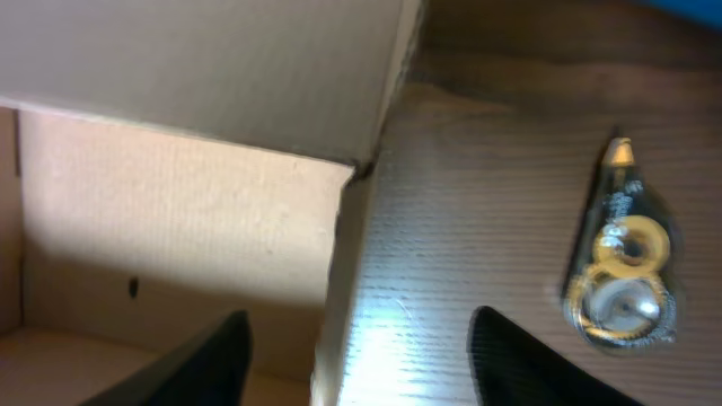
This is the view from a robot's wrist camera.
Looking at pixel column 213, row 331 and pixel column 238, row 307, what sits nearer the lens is pixel column 213, row 331.
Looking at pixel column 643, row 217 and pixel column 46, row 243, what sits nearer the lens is pixel column 643, row 217.
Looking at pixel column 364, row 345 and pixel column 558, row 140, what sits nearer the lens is pixel column 558, row 140.
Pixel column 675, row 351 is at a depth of 0.180 metres.
